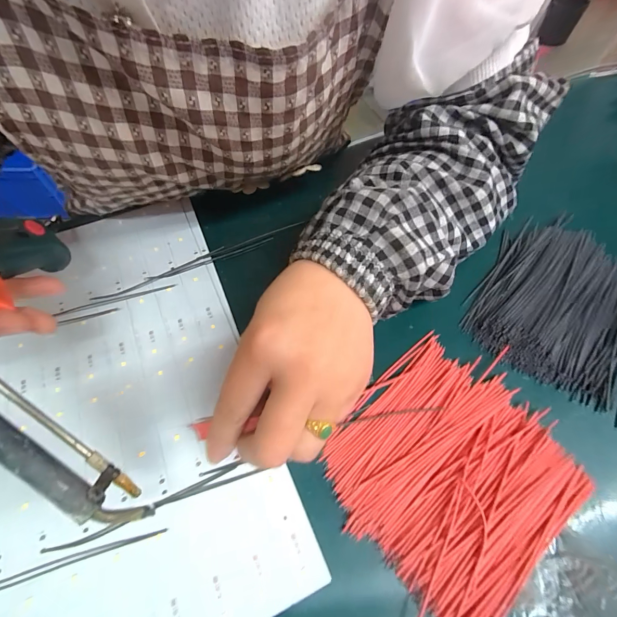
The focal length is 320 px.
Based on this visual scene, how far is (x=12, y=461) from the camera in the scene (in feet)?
0.399

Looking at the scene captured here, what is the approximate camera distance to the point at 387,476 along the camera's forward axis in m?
0.189

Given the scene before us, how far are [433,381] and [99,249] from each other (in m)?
0.297

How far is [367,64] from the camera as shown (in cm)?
22.0

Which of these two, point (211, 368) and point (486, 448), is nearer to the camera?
point (486, 448)

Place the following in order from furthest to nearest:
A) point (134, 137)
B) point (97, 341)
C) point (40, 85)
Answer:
point (97, 341) > point (134, 137) > point (40, 85)

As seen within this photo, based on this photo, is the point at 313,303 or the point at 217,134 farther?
the point at 217,134

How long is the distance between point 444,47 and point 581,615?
31.5cm

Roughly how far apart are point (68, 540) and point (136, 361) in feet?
0.360

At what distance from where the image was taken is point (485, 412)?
0.683ft

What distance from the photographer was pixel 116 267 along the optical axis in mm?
270

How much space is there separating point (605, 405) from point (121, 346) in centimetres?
33.8

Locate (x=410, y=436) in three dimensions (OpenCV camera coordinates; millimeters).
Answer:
(63, 81, 202)

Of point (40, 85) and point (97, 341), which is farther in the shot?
point (97, 341)

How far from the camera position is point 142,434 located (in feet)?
0.664

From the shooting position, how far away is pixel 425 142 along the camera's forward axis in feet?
0.793

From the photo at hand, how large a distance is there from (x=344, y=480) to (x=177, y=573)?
0.105 meters

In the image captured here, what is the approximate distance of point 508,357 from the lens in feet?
0.761

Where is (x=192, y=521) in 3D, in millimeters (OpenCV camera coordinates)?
(-68, 124, 178)

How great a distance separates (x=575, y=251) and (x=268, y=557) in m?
0.311

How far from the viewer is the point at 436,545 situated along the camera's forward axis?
167 mm

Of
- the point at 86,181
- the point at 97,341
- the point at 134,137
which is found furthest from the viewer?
the point at 97,341

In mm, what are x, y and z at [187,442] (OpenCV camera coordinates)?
(-79, 88, 201)
